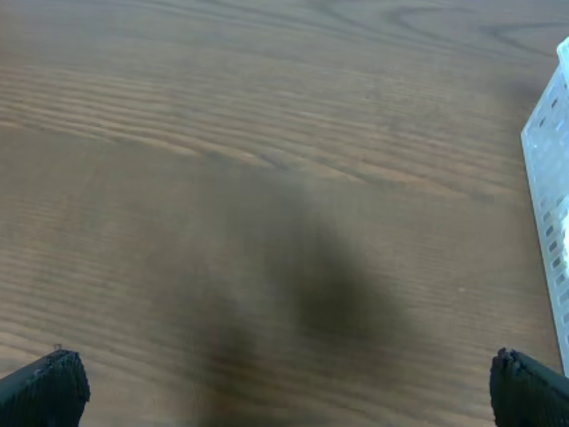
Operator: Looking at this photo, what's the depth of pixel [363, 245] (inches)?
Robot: It's 13 inches away.
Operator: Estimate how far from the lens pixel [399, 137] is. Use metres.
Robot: Its depth is about 0.38 metres.
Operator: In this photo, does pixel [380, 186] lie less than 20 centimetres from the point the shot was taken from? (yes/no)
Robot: No
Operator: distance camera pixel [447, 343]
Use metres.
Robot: Pixel [447, 343] sits about 0.28 metres away.
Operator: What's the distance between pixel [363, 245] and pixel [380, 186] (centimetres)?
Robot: approx 6 centimetres
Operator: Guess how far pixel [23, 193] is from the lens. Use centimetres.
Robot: It's roughly 33 centimetres from the lens.
